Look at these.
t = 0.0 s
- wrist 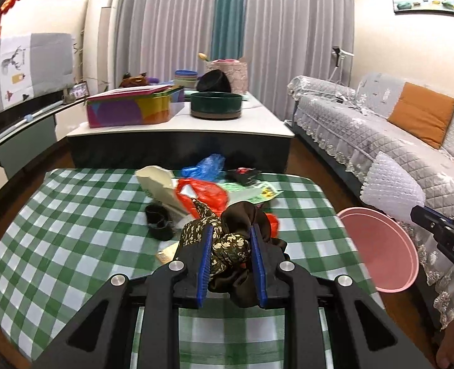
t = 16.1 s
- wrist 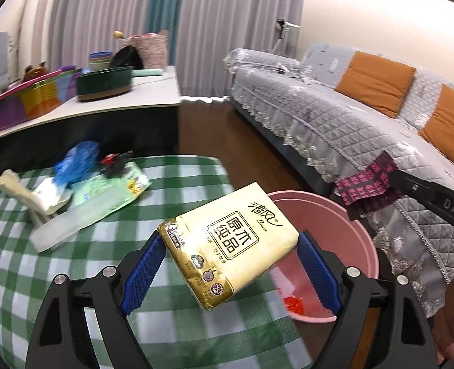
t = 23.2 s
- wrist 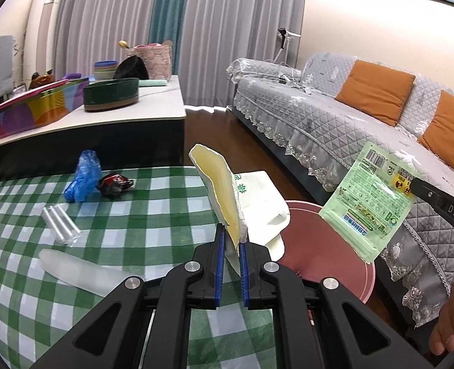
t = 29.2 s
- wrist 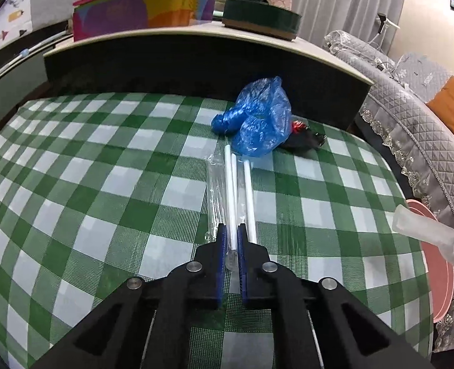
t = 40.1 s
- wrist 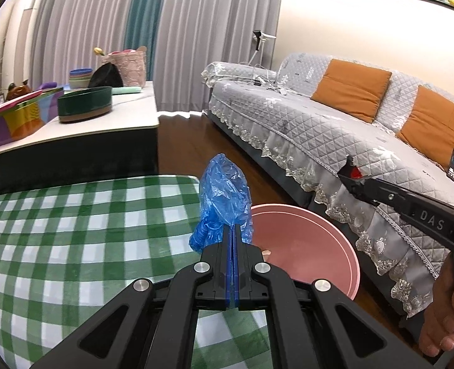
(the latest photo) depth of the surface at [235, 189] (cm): 15.0
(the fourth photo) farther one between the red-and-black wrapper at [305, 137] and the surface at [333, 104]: surface at [333, 104]
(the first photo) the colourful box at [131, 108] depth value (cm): 39.3
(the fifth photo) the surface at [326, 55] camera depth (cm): 114.6
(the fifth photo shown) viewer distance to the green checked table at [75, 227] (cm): 21.4
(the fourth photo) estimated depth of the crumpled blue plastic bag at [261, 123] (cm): 16.7
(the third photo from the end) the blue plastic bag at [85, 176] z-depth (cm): 21.5
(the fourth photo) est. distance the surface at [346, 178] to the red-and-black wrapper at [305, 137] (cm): 7.0
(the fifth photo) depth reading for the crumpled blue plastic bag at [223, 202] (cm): 13.6
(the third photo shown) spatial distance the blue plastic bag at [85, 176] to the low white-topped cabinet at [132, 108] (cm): 19.9
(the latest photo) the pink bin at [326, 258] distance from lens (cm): 34.1
